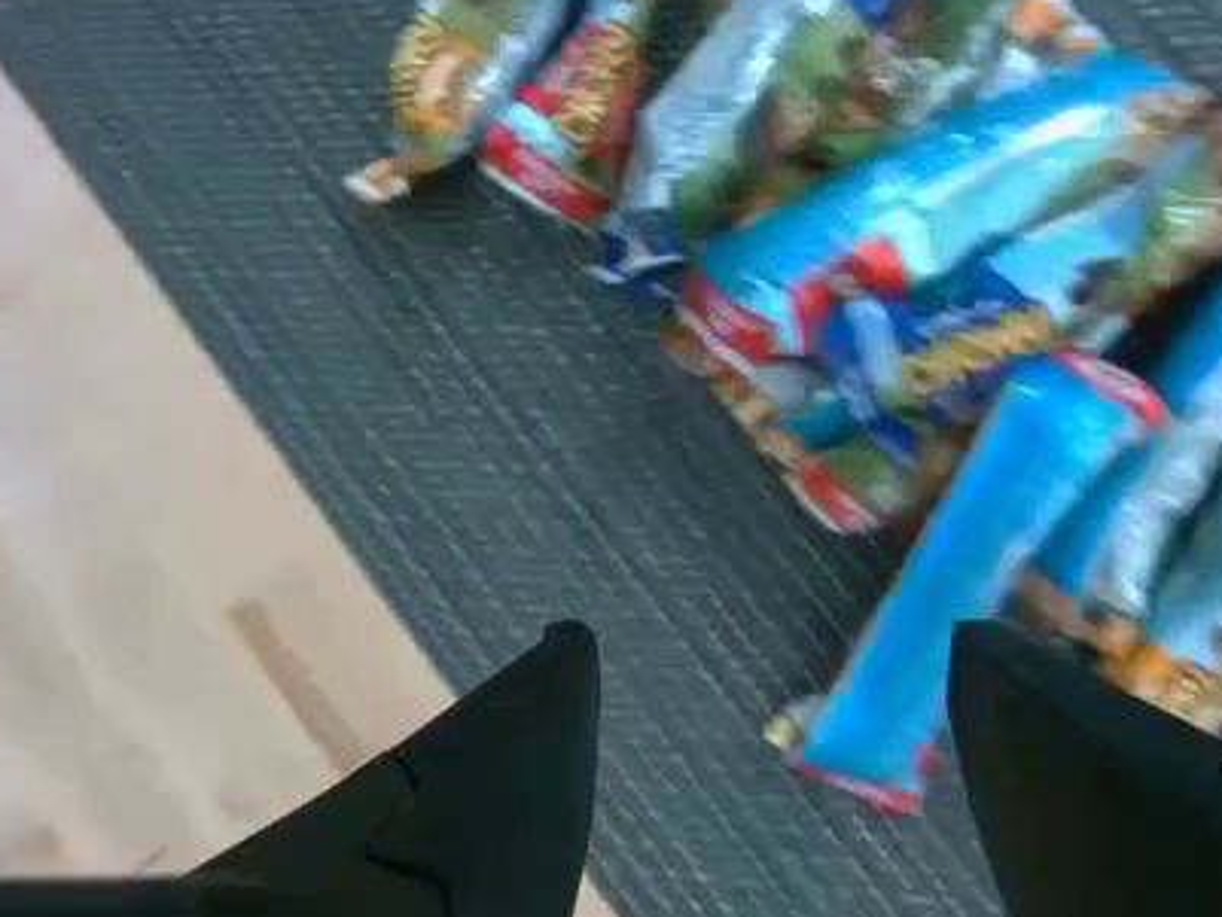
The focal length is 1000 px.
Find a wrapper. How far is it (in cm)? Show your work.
Pixel: (479, 35)
Opposite edges: (398, 41), (507, 102)
Apparent size = √((507 − 398)² + (102 − 41)²) = 125 px
True size ≈ 3.4 cm
Distance from the camera = focal length × true size / apparent size = 1000 × 3.4 / 125 = 27.2 cm
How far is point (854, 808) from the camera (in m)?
0.266
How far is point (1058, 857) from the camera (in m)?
0.081
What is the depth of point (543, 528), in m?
0.283
